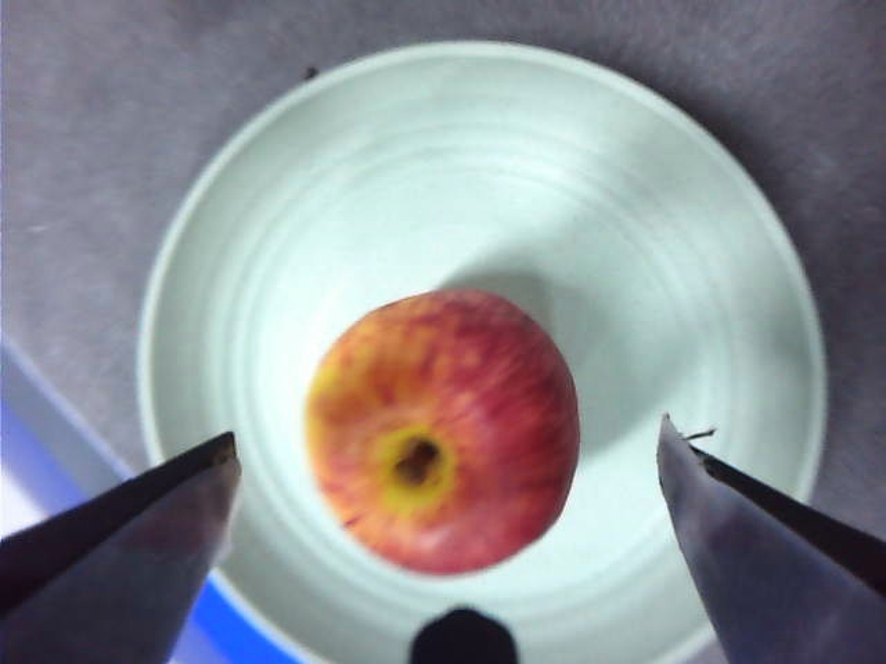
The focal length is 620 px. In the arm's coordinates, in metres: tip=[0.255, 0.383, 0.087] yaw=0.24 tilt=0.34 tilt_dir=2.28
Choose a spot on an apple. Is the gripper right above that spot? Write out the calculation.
Apple: pixel (439, 448)
Going straight down, the gripper lands at: (453, 450)
Gap right in the image: about -0.003 m
Gap up in the image: about 0.000 m
Image right, in the arm's axes = (cos(yaw), sin(yaw)) = (cos(0.24), sin(0.24)) = (0.971, 0.238)
Image up, in the arm's axes = (-sin(yaw), cos(yaw)) = (-0.238, 0.971)
Move = gap right * image right + gap up * image up = -0.003 * (0.971, 0.238) + 0.000 * (-0.238, 0.971) = (-0.003, -0.001) m
New position = tip + move = (0.255, 0.383) + (-0.003, -0.001) = (0.252, 0.382) m
Length of the move = sqrt((-0.003)^2 + (-0.001)^2) = 0.003 m
Lined up (within 0.02 m)? 0.003 < 0.02, so yes
